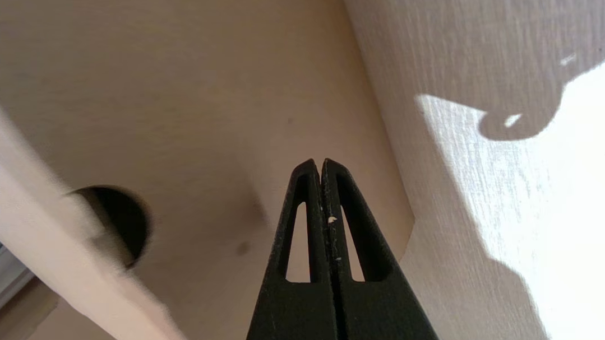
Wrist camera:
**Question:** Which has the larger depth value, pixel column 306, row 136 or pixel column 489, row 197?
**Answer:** pixel column 489, row 197

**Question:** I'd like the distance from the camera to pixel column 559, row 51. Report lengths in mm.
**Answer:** 136 mm

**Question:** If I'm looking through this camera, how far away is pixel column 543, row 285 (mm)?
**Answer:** 239 mm

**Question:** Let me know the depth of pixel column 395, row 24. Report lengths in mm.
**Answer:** 166 mm

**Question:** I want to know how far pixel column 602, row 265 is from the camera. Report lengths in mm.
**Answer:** 200 mm

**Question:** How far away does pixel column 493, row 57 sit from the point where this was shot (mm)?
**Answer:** 150 mm

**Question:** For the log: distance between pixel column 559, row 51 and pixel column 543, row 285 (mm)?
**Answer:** 171 mm

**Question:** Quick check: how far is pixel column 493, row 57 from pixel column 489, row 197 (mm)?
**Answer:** 84 mm

